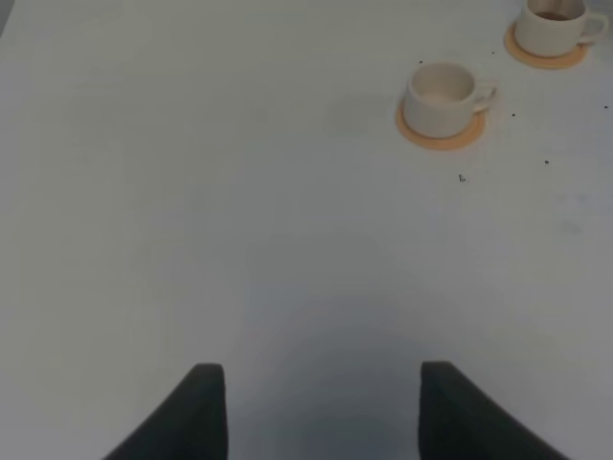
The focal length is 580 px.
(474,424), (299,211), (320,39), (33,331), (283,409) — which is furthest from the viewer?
(320,39)

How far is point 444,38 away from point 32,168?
11.56 inches

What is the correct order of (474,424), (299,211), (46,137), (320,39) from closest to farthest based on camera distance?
1. (474,424)
2. (299,211)
3. (46,137)
4. (320,39)

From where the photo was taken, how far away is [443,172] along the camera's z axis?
0.356m

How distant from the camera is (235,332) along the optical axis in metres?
0.303

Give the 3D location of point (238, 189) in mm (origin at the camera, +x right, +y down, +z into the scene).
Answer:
(-45, -27, 353)

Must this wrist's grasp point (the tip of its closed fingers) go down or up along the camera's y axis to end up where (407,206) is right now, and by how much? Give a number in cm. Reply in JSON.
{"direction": "up", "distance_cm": 4.6}

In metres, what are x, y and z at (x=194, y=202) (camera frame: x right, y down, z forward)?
(-0.070, -0.019, 0.349)

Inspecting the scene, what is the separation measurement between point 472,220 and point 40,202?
0.841 ft

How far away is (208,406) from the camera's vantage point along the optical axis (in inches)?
3.98

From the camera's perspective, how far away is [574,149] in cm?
36.2

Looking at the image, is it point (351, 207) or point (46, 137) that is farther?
point (46, 137)

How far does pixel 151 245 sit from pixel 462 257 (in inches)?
6.90

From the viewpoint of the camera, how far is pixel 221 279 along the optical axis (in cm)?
32.0

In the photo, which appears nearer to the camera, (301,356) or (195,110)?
(301,356)

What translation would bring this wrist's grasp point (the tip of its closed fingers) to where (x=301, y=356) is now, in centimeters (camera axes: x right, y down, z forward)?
(-0.9, 3.2, 17.1)

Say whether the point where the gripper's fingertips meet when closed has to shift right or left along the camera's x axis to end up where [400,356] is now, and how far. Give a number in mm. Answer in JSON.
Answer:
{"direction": "right", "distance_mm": 41}

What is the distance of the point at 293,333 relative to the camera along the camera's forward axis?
0.989ft

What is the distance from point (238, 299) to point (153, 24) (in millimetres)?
244

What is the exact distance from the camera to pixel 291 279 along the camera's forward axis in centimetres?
31.9

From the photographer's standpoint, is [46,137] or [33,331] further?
[46,137]

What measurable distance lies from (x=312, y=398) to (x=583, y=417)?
0.417 feet

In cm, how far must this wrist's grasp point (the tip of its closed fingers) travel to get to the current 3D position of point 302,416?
16.5

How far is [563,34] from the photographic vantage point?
0.387 m

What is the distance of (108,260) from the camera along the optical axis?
329 mm

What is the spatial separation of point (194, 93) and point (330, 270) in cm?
16.7

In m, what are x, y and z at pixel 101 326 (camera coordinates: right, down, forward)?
(-0.111, 0.049, 0.307)
